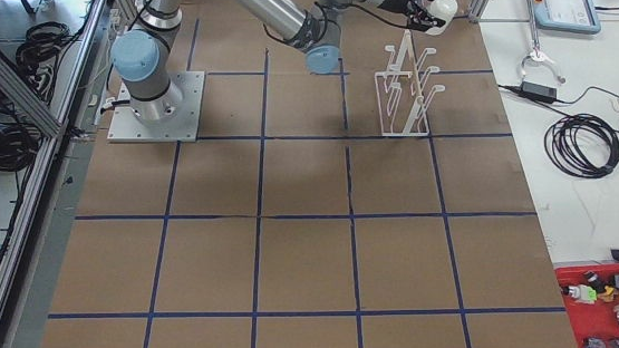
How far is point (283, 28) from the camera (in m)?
0.880
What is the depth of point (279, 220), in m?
1.057
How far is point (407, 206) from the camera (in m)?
1.069
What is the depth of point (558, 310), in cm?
93.6
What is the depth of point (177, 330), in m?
0.929
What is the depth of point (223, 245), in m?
1.026
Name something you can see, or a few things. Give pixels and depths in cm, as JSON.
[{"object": "coiled black cable", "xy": [582, 146], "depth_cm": 122.9}, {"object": "teach pendant tablet", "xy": [559, 3], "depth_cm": 152.0}, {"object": "red parts tray", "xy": [613, 307], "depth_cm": 100.0}, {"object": "black power brick", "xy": [540, 92], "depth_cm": 132.2}]
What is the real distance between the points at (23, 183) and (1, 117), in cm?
40.2
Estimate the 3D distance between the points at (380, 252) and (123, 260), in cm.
63.1
